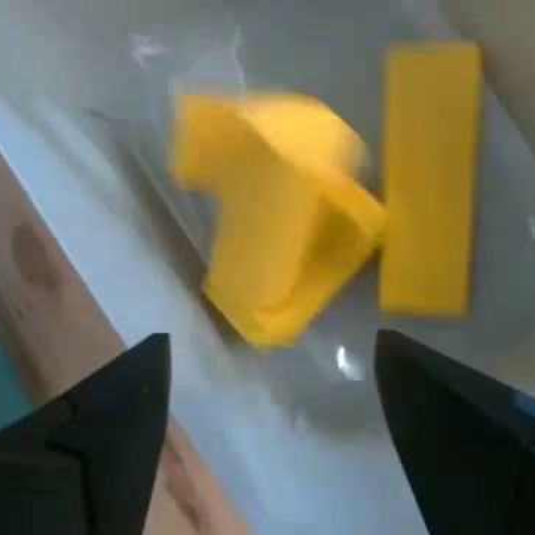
The longest measurement of the yellow bar seen at 430,179 is around 0.092 m.
The yellow bar seen at 430,179 has a width of 0.030 m.
The estimated depth of the yellow bar seen at 430,179 from the camera is 0.162 m.
